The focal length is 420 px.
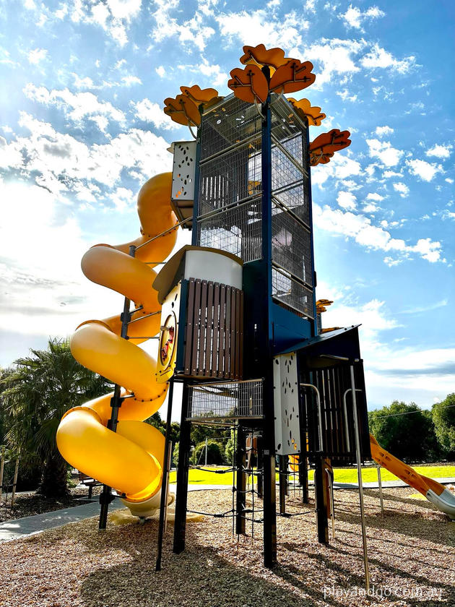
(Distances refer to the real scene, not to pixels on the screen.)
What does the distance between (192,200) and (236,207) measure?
4.57ft

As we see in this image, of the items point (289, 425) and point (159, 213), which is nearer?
point (289, 425)

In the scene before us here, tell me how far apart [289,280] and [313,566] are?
5240mm

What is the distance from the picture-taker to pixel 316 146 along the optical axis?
10328 millimetres

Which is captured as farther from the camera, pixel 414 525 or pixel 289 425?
pixel 414 525

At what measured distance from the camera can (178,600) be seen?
530 cm

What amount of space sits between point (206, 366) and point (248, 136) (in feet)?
17.8

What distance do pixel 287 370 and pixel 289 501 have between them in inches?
328

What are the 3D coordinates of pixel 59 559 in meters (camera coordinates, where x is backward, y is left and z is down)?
(-7.13, 2.86, 4.37)

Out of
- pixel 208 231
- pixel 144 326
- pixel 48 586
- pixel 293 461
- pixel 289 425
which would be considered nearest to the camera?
pixel 48 586

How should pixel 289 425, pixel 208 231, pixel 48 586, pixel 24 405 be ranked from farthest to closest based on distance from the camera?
pixel 24 405, pixel 208 231, pixel 289 425, pixel 48 586

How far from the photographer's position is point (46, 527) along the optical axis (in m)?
9.80

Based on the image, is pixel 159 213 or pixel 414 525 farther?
pixel 159 213

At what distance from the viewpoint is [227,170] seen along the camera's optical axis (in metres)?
9.57

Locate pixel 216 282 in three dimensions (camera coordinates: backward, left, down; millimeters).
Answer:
(-7914, 212, -403)

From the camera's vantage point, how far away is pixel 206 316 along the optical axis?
759cm

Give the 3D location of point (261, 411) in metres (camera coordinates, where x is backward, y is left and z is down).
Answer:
(-7.29, -0.60, 1.88)

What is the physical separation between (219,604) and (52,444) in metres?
9.98

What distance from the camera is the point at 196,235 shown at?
9250 millimetres

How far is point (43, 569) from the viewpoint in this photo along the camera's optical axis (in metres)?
6.64

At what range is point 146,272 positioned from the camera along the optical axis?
10.9 metres

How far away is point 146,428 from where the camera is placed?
10.3 meters

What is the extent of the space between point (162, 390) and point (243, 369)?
3.34 meters
